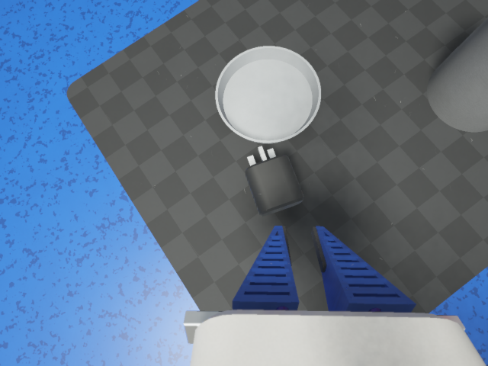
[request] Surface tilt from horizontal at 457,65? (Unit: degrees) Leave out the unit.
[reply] 89
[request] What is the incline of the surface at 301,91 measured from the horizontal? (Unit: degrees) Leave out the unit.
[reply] 0
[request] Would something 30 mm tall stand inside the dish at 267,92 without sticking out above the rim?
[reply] no
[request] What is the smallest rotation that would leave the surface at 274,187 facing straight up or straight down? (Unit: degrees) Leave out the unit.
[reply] 0
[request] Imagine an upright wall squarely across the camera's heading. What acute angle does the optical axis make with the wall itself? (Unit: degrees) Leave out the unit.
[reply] 12
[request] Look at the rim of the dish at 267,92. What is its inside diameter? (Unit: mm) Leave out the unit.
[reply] 108
